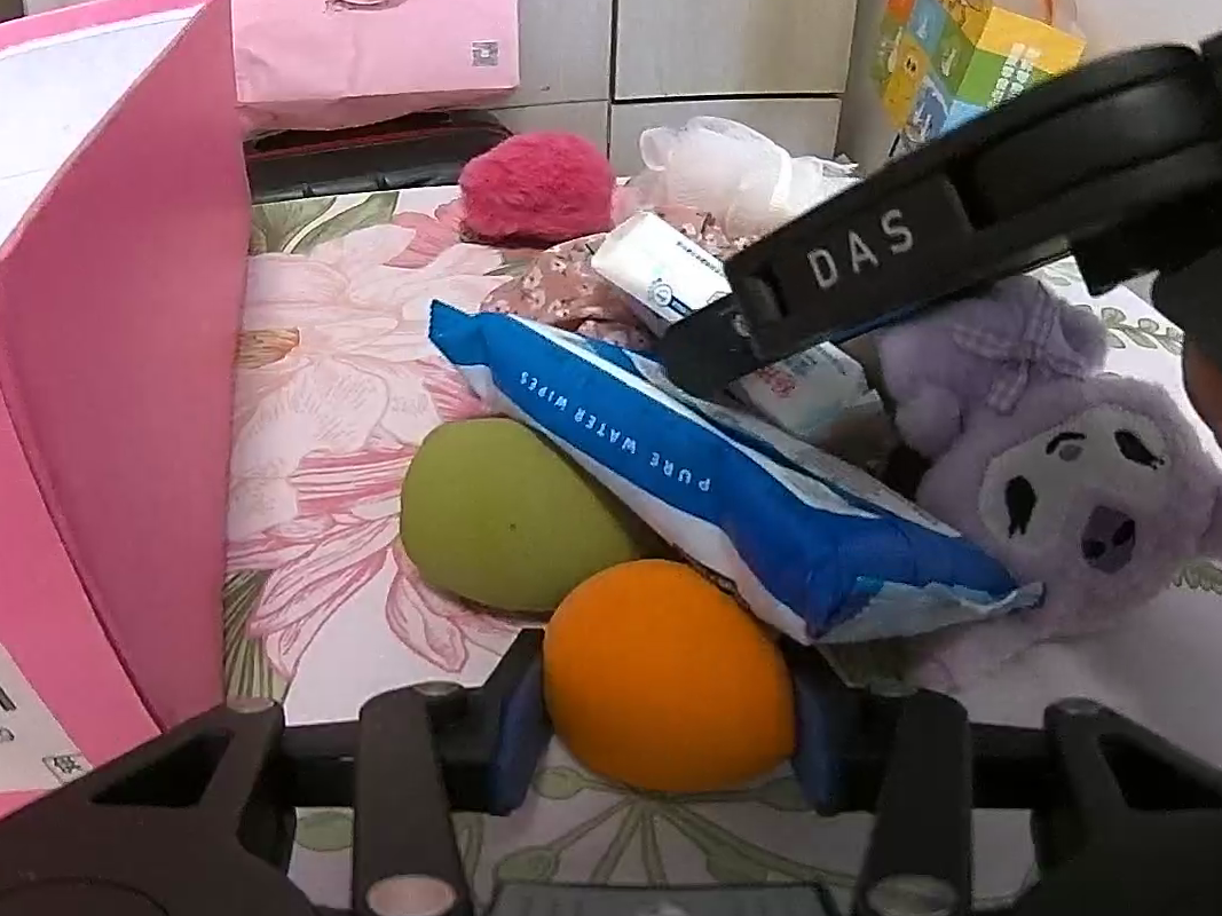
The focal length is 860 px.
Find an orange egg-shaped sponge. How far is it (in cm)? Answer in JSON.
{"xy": [668, 693], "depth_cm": 12.0}
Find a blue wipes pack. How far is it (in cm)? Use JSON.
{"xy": [820, 547], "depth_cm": 12.0}
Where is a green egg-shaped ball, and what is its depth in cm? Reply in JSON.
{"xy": [503, 522], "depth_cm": 16.6}
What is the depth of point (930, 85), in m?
0.764
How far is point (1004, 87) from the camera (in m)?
0.699
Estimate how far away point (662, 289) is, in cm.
21.4
